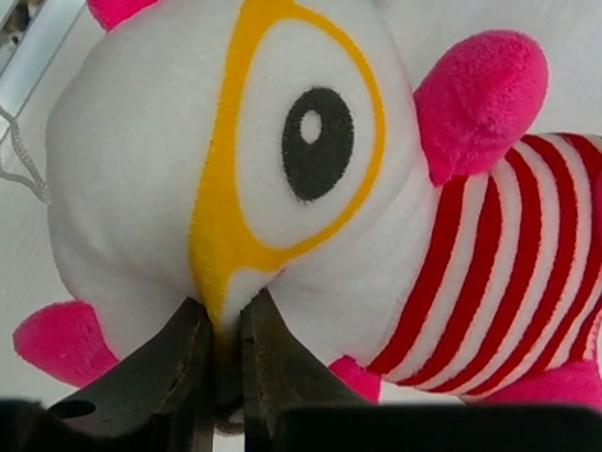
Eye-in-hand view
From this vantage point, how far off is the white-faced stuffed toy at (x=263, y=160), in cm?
About 12.5 cm from the camera.
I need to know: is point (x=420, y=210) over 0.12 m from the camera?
yes
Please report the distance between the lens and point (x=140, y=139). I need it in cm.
Maybe 12.1 cm.
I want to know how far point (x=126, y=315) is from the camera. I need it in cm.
Roughly 14.3 cm from the viewpoint.
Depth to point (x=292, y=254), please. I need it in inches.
Roughly 5.2 in from the viewpoint.
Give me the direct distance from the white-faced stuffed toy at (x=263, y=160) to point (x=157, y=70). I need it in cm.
That's roughly 2.9 cm.
